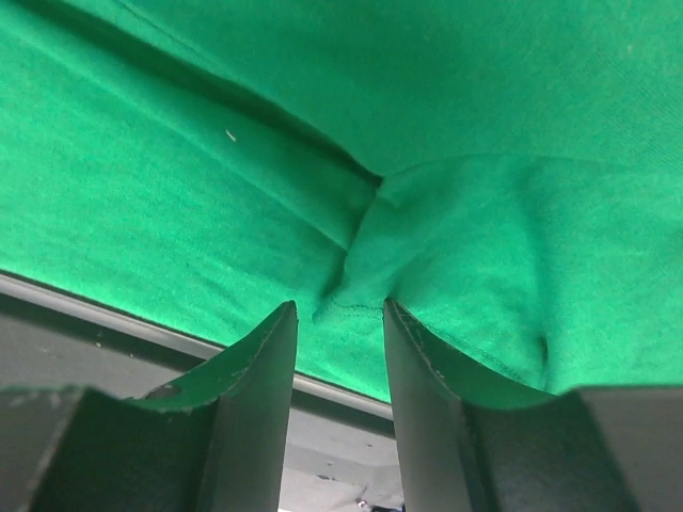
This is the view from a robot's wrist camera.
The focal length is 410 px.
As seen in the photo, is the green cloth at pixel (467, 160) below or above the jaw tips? Above.
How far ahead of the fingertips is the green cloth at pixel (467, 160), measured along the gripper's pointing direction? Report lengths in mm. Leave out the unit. 16
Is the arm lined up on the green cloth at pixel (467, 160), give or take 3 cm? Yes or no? No.
